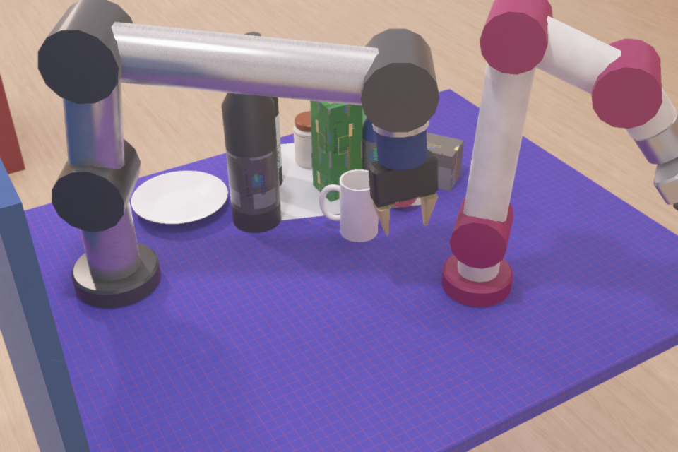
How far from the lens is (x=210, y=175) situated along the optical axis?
1.611m

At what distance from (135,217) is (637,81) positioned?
90.9cm

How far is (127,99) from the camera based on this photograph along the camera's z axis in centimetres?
358.3

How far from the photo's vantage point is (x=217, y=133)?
3.336 meters

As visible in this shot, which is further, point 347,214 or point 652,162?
point 347,214

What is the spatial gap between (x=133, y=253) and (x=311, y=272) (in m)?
0.291

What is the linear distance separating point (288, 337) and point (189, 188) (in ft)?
1.506

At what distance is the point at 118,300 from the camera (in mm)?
1326

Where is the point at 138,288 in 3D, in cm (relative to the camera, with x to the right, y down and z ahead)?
(-31.8, 9.9, 133.2)

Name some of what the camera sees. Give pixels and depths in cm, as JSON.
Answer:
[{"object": "box", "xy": [335, 143], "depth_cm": 150.9}, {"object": "mug", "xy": [353, 207], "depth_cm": 143.3}]

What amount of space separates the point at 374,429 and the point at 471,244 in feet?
1.054

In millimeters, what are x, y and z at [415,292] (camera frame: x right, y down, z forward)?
(124, 107, 1362)

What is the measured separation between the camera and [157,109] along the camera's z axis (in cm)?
350.7

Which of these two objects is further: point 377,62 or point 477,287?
point 477,287

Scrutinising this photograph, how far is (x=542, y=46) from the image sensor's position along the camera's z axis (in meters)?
1.068

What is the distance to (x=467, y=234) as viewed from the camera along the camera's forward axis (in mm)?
1264

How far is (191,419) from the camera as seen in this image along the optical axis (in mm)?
1147

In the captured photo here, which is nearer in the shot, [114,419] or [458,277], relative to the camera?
[114,419]
